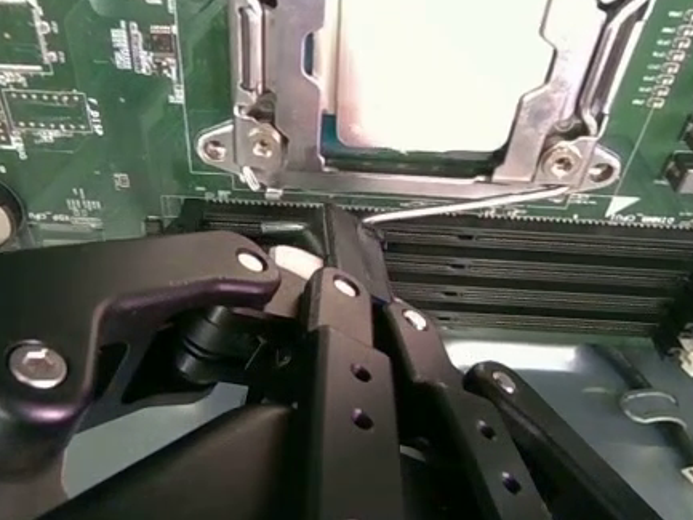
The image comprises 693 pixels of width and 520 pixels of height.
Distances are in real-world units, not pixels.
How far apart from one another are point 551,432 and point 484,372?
0.016m

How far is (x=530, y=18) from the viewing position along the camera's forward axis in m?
0.130

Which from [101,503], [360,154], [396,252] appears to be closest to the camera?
[101,503]

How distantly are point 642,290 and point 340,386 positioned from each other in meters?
0.129

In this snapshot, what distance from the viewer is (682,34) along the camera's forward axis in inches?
5.50

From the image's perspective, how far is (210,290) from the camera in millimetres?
99

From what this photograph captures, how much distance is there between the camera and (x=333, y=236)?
141 mm

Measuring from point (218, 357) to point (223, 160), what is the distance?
0.067m

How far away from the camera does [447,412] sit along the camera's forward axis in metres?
0.096

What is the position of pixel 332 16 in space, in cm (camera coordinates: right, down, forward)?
(-0.3, -4.9, 12.9)

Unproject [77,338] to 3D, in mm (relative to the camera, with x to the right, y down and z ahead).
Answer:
(-32, 9, 73)

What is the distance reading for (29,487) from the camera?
64mm

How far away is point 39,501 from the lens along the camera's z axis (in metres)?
0.064

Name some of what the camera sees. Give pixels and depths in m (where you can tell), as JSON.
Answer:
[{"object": "cpu", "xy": [442, 48], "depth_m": 0.133}, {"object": "thin wire lever", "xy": [492, 200]}]

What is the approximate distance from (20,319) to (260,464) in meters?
0.034

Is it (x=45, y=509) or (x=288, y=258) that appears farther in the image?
(x=288, y=258)

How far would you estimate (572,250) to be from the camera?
177 mm

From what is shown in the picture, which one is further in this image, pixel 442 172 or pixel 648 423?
pixel 648 423
